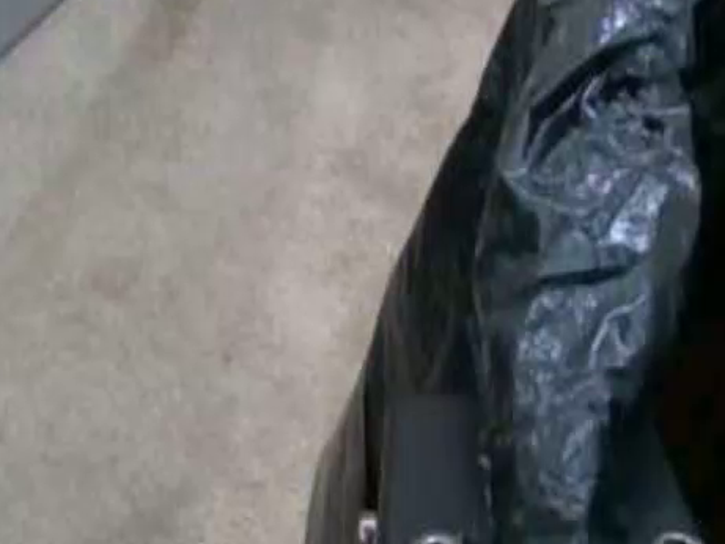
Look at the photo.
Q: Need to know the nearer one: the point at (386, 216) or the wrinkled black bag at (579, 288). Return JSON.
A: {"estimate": "wrinkled black bag at (579, 288)"}
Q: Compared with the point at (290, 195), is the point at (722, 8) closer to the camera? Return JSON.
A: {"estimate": true}
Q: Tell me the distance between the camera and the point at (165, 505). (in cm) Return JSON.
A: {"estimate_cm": 50.6}
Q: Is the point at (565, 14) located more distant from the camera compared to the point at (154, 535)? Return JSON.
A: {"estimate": false}
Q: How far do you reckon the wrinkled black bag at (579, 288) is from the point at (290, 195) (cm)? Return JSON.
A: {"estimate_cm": 63.8}
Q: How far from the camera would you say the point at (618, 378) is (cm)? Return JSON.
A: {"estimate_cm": 9.4}
